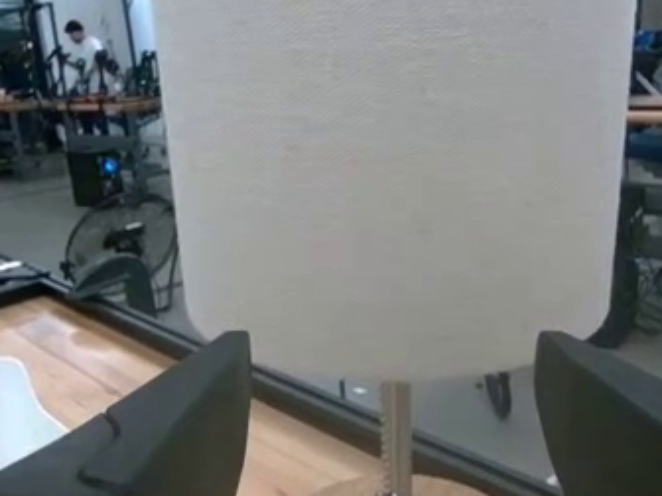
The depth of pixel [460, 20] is 17 cm.
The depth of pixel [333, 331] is 20 cm.
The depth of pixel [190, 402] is 8 cm.
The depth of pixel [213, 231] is 20 cm.
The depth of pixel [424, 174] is 18 cm.
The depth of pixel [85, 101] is 432 cm.
